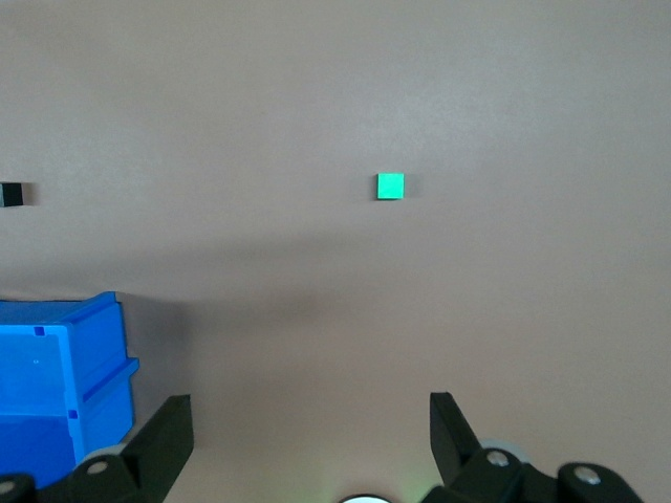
Prompt: Please find the distance between the small bright green solid cube seen at <390, 182> and the gripper's fingertips. No need to be exact.
Response: 0.44 meters.

